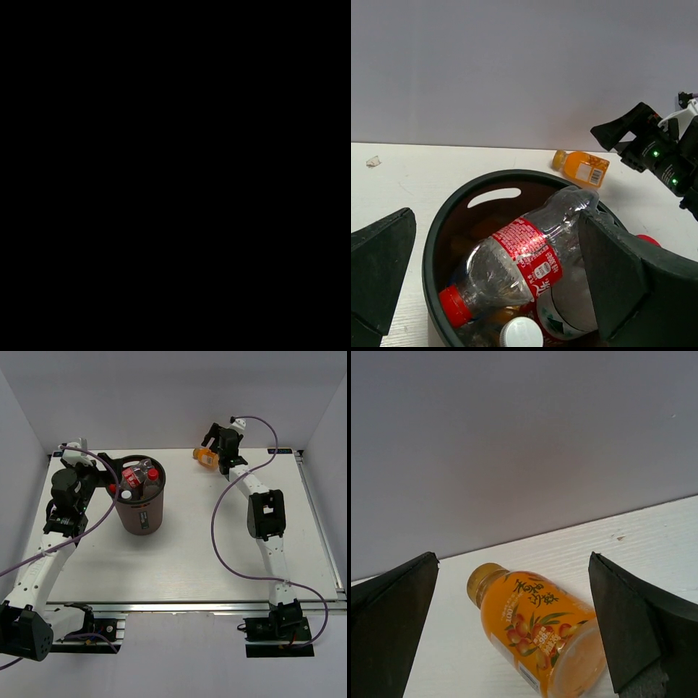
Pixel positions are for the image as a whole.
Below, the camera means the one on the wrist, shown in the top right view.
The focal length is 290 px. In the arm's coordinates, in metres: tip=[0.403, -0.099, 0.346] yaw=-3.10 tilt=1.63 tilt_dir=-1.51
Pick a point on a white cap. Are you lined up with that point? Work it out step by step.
White cap: pixel (521, 339)
Where the gripper would land if it went straight down: (461, 293)
Error right in the image ≈ 0.048 m
Error up in the image ≈ -0.028 m
Image right, in the arm's axes = (cos(yaw), sin(yaw)) = (cos(-3.10), sin(-3.10)) = (-0.999, -0.042)
Image up, in the arm's axes = (-sin(yaw), cos(yaw)) = (0.042, -0.999)
Move = error right × image right + error up × image up = 0.048 × (-0.999, -0.042) + (-0.028) × (0.042, -0.999) = (-0.049, 0.026) m
Goal = tip + move = (0.403, -0.099) + (-0.049, 0.026) = (0.354, -0.073) m
Length of the move = √((-0.049)² + 0.026²) = 0.055 m
Lined up (within 0.02 m)? 0.055 ≥ 0.02, so no
